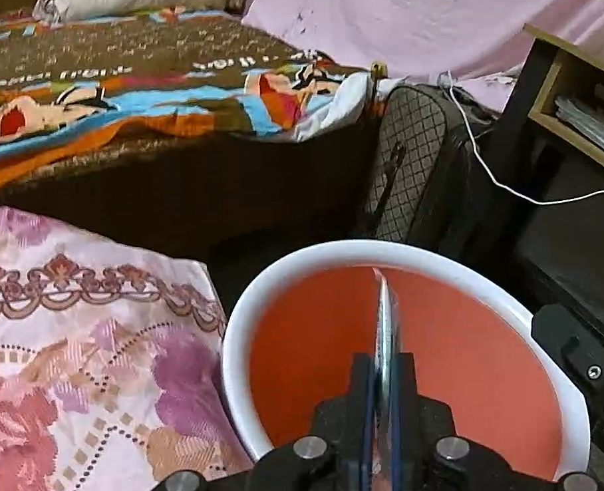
Depth order question: does pixel <167, 21> come after pixel <549, 424> going away from the camera? Yes or no?
Yes.
Estimate the camera's range to pixel <459, 208>. Give it in centimetres.
Approx. 72.7 centimeters.
How far is pixel <459, 208> located from pixel <150, 385> in centimetres?
Approx. 67.8 centimeters.
Depth estimate for pixel <46, 162>, please. Give it in centimetres.
Approx. 49.3 centimeters.
Pixel <89, 358> vs pixel <450, 345>: is the first one farther from the camera? Yes or no?
No.
7 centimeters — is pixel <150, 385> closer than that to the camera? Yes or no?
No.
Please estimate how far pixel <549, 424> lies from pixel <46, 162>. Give it in centimetres.
Approx. 66.1 centimeters.
